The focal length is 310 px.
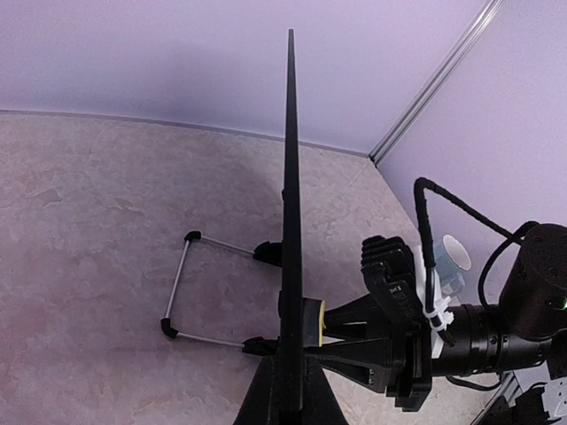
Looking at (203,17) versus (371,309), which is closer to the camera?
(371,309)

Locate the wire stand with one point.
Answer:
(168, 328)

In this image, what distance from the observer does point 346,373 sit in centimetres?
21.8

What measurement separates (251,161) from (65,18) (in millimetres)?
440

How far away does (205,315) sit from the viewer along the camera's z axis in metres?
0.358

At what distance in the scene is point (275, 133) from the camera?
2.407 ft

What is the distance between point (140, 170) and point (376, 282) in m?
0.418

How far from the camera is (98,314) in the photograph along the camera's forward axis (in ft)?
0.957

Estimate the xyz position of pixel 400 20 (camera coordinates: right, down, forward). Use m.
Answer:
(0.261, -0.431, 0.576)

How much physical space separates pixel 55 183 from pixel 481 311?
514mm

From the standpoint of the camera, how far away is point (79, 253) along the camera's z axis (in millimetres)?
324

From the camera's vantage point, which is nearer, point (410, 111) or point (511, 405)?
point (511, 405)

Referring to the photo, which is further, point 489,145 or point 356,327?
point 489,145

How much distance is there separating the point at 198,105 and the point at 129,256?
1.183 ft

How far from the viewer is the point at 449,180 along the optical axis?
0.746 metres

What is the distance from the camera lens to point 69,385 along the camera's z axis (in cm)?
22.6

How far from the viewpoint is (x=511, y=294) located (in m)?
0.163

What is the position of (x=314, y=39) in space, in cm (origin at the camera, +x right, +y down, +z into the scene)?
(6.0, -34.8, 56.0)
